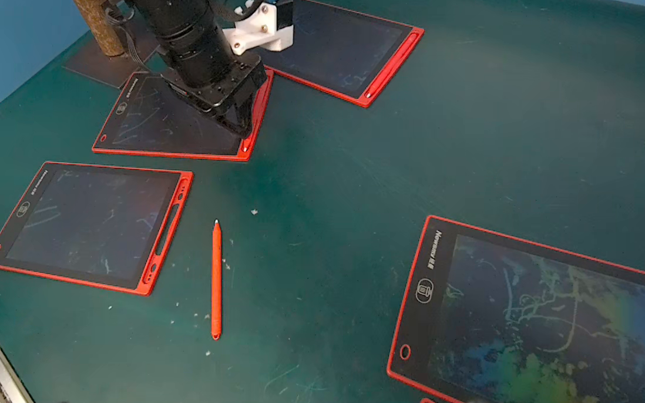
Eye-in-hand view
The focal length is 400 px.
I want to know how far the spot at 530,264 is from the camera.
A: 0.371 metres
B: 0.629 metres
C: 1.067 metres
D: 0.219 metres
A
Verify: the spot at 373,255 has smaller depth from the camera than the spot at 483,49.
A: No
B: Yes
B
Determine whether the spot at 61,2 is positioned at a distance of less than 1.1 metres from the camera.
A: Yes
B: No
A
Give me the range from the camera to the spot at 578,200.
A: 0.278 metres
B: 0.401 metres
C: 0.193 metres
B
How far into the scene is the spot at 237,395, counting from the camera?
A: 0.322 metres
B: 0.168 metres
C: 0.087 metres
A
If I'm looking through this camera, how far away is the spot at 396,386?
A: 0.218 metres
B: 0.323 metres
B
